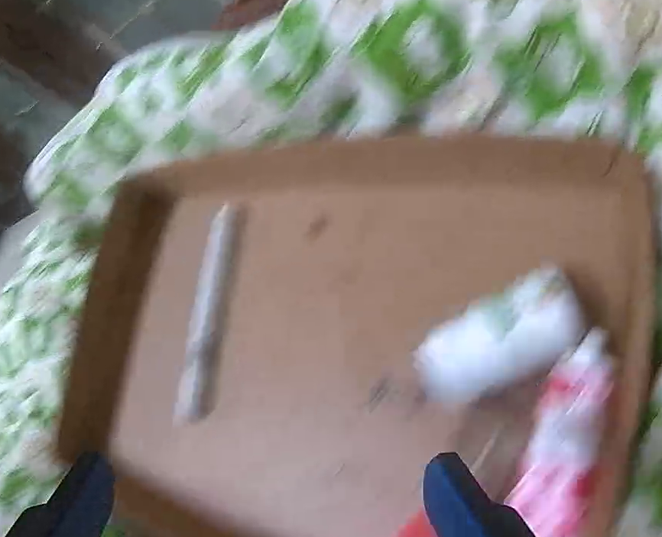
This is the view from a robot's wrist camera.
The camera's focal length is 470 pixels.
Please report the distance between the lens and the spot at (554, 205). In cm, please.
19.6 cm.
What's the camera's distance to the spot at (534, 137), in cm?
18.6 cm.
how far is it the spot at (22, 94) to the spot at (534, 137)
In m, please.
1.687 m.
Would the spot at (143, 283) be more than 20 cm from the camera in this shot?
Yes.
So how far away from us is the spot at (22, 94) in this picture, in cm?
129.7 cm.
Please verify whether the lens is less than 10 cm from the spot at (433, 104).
No.
